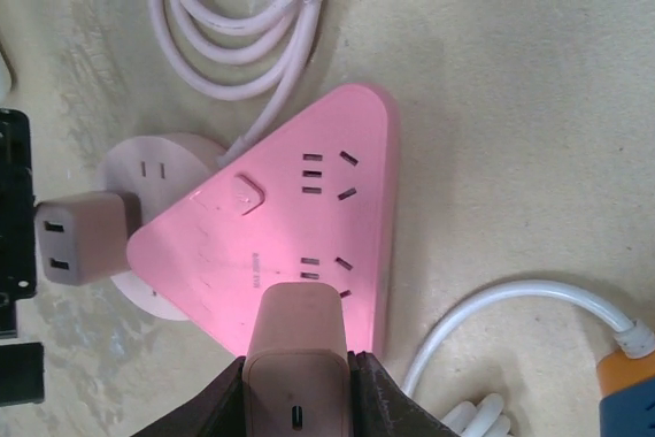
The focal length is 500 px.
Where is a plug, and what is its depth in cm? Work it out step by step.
Location: (82, 223)
Edges: (82, 195), (97, 279)
Size in the image = √((97 - 82)² + (279 - 195)²) = 85 px
Real size ≈ 4.1 cm
Distance from the camera = focal length · real size / size in the image = 500 · 4.1 / 85 = 24.1 cm
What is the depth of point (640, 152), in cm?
19.0
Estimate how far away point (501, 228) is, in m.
0.219
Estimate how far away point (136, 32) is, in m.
0.266
